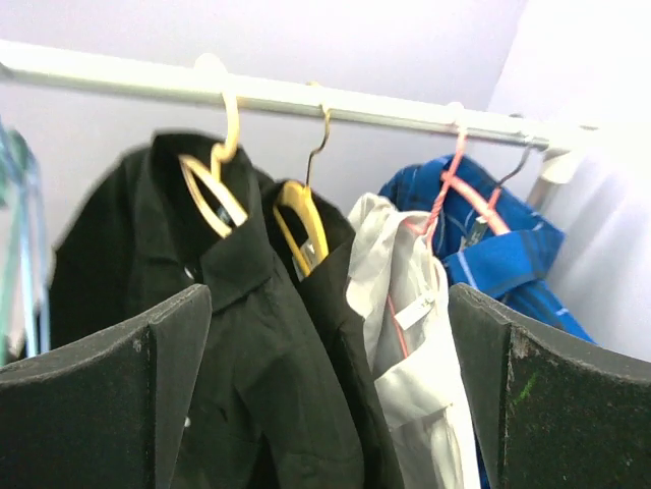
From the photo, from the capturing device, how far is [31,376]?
65 mm

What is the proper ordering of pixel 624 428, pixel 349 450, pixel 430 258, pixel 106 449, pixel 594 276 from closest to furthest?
pixel 624 428
pixel 106 449
pixel 349 450
pixel 430 258
pixel 594 276

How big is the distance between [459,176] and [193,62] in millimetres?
347

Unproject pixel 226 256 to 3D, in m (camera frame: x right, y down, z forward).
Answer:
(-0.071, 0.004, 0.266)

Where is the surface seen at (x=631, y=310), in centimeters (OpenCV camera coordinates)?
(26.6, 5.4, 35.1)

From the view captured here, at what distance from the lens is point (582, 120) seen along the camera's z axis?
30.4cm

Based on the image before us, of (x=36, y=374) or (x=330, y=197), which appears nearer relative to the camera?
(x=36, y=374)

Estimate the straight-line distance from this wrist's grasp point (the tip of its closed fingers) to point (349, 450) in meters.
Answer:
0.136

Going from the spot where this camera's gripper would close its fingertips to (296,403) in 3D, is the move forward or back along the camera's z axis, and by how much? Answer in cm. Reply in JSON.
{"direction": "forward", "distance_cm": 9.4}

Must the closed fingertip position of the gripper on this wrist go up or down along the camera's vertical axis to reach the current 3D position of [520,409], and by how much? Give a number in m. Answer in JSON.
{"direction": "down", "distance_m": 0.021}

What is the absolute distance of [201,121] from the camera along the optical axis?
0.529 m

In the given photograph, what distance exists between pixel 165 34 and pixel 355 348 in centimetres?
42.6

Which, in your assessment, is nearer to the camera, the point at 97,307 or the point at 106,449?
the point at 106,449

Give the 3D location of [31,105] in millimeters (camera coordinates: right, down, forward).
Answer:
(-379, -181, 495)

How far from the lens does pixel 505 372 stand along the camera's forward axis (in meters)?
0.101

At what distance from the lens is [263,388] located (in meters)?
0.251

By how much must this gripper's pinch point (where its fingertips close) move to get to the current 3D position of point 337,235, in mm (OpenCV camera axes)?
(5, -27, 167)

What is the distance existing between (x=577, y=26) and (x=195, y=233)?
0.446 m

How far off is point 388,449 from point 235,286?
0.498 feet

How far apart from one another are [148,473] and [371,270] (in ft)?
1.066

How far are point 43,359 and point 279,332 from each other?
0.579 feet

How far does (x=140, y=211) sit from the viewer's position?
0.256 m

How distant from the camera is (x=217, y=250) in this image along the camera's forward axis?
26.7cm

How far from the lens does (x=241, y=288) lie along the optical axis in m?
0.266

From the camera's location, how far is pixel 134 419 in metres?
0.091

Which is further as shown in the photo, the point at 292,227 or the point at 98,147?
the point at 98,147

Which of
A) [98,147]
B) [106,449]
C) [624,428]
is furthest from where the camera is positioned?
[98,147]
